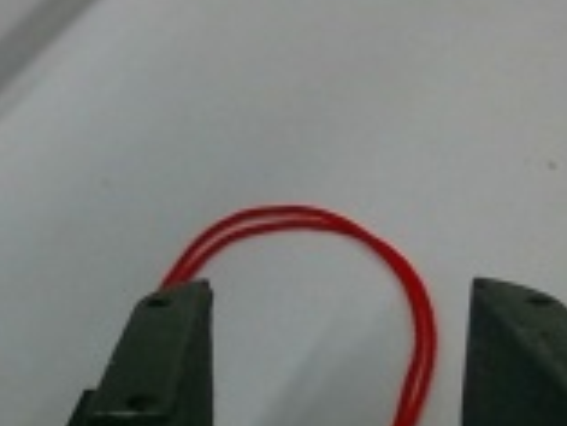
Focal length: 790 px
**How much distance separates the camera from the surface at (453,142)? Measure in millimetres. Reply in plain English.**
The surface at (453,142) lies at roughly 150mm from the camera.

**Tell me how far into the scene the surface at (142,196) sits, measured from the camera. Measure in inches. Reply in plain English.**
In this image, the depth of the surface at (142,196) is roughly 6.0in.

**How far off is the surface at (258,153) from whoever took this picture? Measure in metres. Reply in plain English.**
The camera is separated from the surface at (258,153) by 0.154m.

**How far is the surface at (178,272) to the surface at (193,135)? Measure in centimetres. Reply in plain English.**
The estimated distance from the surface at (193,135) to the surface at (178,272) is 3.1cm.

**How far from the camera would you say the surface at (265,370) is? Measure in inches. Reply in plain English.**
The z-distance from the camera to the surface at (265,370) is 5.1in.

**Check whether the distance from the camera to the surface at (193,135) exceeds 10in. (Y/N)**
N

